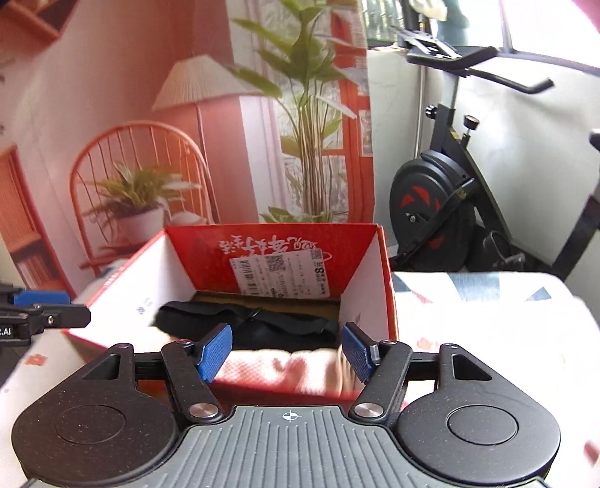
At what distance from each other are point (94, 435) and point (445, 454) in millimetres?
72

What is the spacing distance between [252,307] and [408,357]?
0.335 m

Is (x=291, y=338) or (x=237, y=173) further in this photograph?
(x=237, y=173)

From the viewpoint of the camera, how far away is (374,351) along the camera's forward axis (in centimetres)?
9.3

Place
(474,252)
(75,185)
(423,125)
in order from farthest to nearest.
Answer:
(423,125), (474,252), (75,185)

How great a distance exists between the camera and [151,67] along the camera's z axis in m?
0.512

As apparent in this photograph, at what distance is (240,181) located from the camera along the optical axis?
0.746m

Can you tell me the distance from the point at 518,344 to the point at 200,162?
0.780m

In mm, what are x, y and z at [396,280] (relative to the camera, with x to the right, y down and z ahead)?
(182, 31, 443)

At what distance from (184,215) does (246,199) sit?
182mm

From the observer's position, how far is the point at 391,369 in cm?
7.6

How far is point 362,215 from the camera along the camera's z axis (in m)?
0.900

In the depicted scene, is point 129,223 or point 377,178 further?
point 377,178

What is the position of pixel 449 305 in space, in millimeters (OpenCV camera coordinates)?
(244, 64, 366)

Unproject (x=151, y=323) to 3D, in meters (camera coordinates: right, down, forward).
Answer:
(-0.181, 0.082, 0.338)

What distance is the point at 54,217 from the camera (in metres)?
0.600

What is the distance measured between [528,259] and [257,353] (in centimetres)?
71.2

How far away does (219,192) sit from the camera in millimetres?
747

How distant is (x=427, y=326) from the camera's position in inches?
13.34

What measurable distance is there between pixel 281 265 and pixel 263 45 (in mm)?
595

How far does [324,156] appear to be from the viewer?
0.768 meters

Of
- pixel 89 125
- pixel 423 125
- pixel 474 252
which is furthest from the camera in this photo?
pixel 423 125
